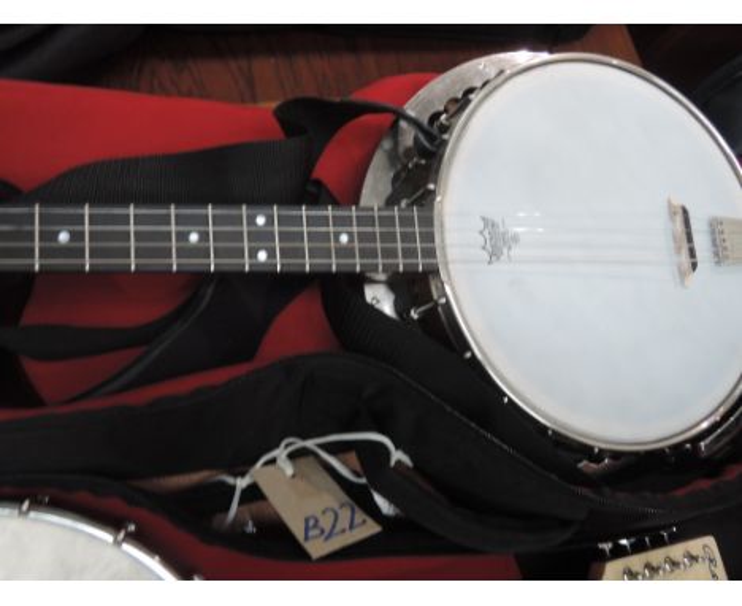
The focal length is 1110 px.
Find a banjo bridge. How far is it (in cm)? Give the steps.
Pixel: (682, 241)
Edge pixels: (671, 199), (688, 284)
Span in pixels = √((688 − 671)² + (284 − 199)²) = 87 px
Real span ≈ 7.0 cm
Depth = focal length × real span ÷ span in pixels = 1110 × 7.0 ÷ 87 = 89.3 cm
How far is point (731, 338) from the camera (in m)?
0.892
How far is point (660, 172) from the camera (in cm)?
90.3
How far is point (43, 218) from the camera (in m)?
0.719
